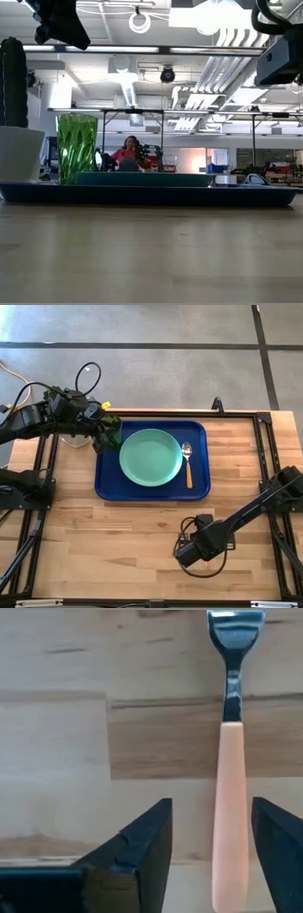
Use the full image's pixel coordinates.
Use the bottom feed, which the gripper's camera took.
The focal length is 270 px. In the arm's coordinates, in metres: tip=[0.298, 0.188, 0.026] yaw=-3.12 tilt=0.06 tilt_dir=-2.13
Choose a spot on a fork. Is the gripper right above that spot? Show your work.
Fork: pixel (232, 812)
Spot straight below the gripper: (204, 773)
Gap right in the picture ≈ 0.014 m
Gap up in the picture ≈ -0.015 m
Picture right, in the arm's axes = (cos(yaw), sin(yaw)) = (cos(-3.12), sin(-3.12)) = (-1.000, -0.022)
Picture up, in the arm's axes = (-sin(yaw), cos(yaw)) = (0.022, -1.000)
Move = gap right × picture right + gap up × picture up = 0.014 × (-1.000, -0.022) + (-0.015) × (0.022, -1.000) = (-0.014, 0.015) m
New position = tip + move = (0.298, 0.188) + (-0.014, 0.015) = (0.284, 0.203) m
Distance to move = √((-0.014)² + 0.015²) = 0.021 m
Lined up (within 0.02 m)? 0.021 ≥ 0.02, so no
